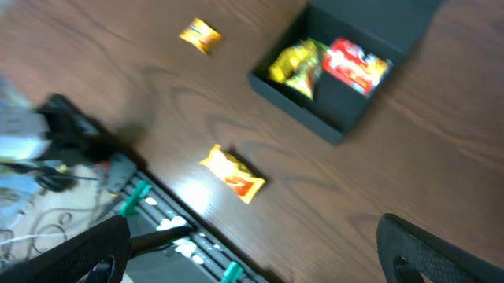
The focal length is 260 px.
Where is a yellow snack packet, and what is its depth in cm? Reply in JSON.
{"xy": [230, 170], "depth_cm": 46.5}
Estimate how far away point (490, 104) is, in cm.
45.8
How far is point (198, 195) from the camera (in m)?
0.503
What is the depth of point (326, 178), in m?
0.473
